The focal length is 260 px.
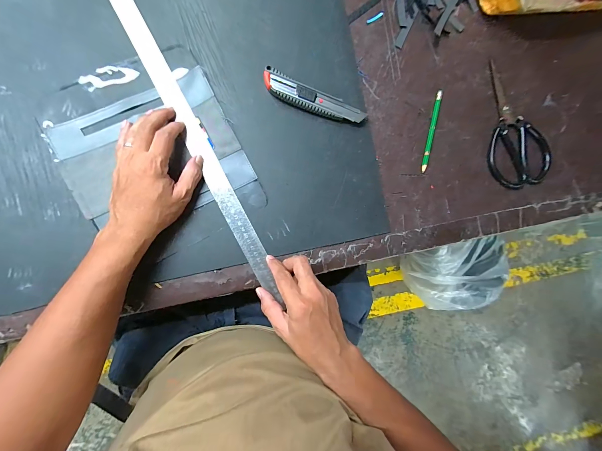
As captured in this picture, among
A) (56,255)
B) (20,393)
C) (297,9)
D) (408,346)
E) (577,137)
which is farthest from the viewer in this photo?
(408,346)

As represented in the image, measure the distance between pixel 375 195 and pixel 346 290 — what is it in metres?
0.18

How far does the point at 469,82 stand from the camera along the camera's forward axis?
438mm

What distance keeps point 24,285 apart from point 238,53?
1.379 feet

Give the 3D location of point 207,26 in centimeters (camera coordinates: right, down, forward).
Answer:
(-13.7, -29.1, 38.2)

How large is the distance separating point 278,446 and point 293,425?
0.078 ft

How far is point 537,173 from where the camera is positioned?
1.460ft

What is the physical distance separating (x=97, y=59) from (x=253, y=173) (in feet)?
0.84

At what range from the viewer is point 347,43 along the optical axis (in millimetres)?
414

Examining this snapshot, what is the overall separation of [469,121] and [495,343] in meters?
1.37

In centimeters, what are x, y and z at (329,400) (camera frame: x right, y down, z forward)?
(3.4, 20.5, 30.6)

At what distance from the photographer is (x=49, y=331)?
26.2cm

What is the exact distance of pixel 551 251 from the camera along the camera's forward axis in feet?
4.59

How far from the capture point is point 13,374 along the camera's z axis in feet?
0.80

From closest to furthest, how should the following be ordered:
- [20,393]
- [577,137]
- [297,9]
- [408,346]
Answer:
1. [20,393]
2. [297,9]
3. [577,137]
4. [408,346]

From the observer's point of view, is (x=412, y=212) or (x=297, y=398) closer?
(x=297, y=398)

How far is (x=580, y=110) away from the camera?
47.7cm

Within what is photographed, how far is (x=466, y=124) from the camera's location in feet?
1.43

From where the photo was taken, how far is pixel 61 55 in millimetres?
348

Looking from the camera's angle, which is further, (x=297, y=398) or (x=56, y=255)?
(x=56, y=255)

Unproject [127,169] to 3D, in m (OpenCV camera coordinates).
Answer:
(-0.201, -0.066, 0.304)

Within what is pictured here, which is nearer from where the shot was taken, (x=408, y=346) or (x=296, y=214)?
(x=296, y=214)

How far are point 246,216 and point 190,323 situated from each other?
0.21 metres
